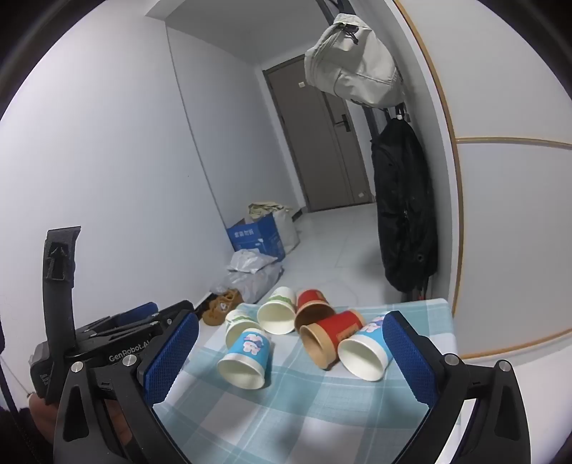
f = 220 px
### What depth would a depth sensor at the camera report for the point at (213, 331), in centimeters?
108.8 cm

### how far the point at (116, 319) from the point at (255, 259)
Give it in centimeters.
124.0 cm

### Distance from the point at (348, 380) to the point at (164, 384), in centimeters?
25.0 cm

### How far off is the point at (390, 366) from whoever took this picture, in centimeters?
23.8 cm

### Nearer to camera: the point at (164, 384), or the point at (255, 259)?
The point at (164, 384)

